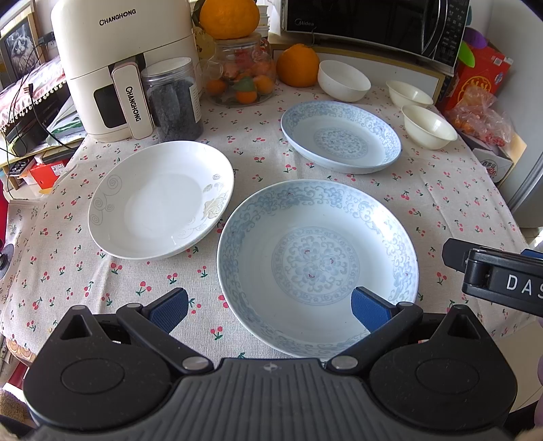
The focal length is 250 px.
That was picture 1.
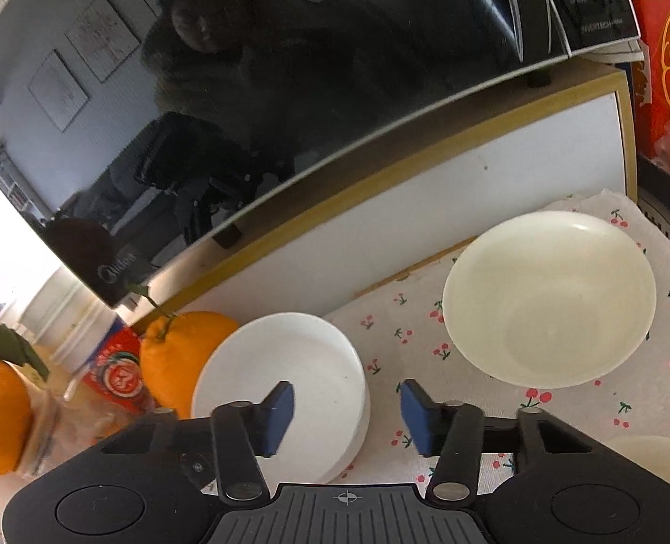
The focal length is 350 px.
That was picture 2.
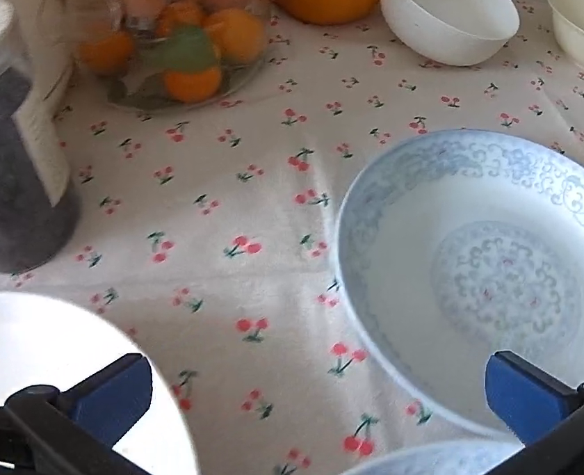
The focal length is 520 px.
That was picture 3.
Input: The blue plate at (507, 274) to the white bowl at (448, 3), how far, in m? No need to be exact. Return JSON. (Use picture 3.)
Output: {"result_m": 0.24}
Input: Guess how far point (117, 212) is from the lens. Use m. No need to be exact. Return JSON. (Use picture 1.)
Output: {"result_m": 0.26}
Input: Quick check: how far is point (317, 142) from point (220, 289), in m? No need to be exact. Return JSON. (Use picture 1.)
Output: {"result_m": 0.24}
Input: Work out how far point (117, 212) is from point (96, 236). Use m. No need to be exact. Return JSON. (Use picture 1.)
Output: {"result_m": 0.05}
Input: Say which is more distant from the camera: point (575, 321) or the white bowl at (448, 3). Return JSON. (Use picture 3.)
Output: {"result": "white bowl at (448, 3)"}
